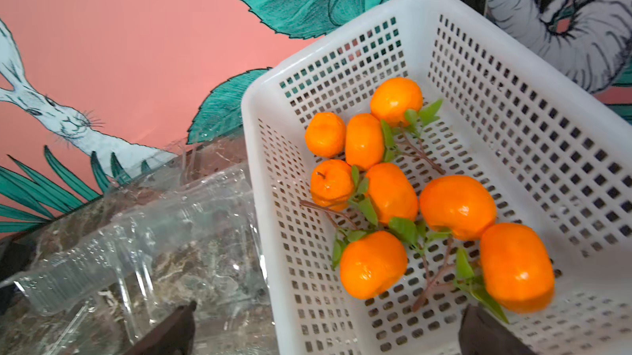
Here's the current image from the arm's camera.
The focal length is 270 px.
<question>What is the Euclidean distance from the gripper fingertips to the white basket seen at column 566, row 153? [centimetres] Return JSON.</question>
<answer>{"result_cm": 22.7}</answer>
